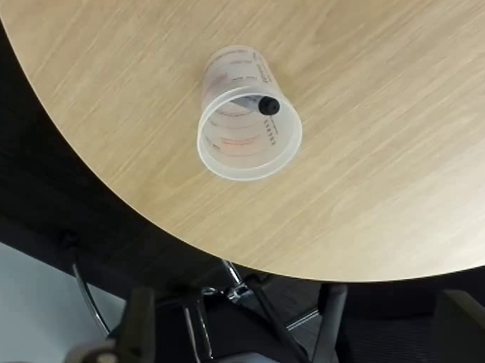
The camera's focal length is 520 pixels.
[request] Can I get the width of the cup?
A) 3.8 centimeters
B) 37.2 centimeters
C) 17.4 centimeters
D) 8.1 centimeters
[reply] D
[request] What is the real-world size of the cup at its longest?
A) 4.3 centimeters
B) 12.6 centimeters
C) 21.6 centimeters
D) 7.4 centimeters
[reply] B
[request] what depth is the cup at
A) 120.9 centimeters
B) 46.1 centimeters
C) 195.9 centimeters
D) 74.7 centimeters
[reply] B
